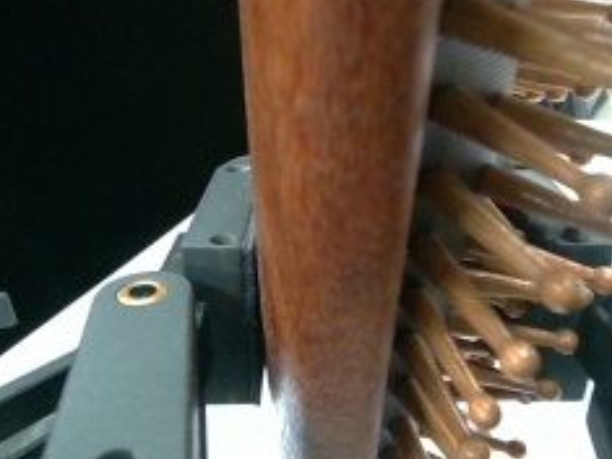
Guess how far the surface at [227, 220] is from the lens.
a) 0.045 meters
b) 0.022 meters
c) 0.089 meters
c
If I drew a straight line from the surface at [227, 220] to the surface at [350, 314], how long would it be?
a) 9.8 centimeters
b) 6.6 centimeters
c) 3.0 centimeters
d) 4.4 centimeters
c
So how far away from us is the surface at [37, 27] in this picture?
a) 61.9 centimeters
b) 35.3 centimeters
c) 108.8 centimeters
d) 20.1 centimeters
c
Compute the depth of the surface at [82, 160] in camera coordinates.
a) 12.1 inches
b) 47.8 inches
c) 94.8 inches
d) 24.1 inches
b
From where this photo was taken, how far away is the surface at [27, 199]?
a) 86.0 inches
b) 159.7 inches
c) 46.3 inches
c
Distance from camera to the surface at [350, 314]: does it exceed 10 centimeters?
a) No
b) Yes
a
